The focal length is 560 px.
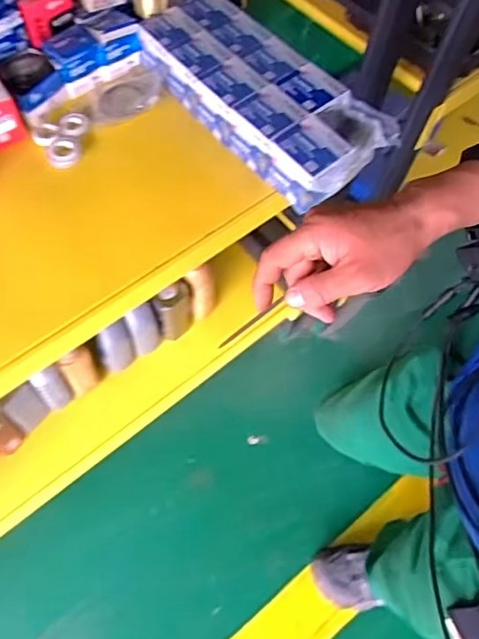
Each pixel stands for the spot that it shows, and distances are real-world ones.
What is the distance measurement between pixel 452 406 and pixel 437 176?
275mm

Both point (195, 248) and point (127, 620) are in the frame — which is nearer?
point (195, 248)

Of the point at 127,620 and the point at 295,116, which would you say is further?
the point at 127,620

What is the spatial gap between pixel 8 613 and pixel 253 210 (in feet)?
3.197

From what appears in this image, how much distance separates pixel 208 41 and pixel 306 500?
1.009 metres

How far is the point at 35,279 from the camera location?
2.679 ft

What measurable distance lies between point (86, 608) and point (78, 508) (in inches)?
7.17

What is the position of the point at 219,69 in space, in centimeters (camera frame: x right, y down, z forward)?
(-2.9, -37.2, 78.2)

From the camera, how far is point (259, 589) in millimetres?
1299

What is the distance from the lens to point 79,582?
1258mm

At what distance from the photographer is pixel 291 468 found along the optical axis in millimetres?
1382

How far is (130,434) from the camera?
48.41 inches

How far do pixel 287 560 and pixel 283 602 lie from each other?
75mm

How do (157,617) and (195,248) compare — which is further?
(157,617)

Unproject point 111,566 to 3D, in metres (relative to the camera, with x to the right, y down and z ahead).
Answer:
(-0.271, 0.497, 1.276)

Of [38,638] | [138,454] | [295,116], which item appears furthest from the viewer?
[138,454]

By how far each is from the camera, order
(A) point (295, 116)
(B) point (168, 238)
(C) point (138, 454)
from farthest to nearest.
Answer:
(C) point (138, 454)
(B) point (168, 238)
(A) point (295, 116)

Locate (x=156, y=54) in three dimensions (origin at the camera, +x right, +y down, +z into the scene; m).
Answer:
(-0.130, -0.419, 0.820)

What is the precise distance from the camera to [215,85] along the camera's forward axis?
2.529 feet

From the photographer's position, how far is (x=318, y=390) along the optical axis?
4.725ft

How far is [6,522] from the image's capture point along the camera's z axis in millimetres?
1133

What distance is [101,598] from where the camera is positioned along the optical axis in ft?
4.114

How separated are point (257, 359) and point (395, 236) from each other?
1060mm
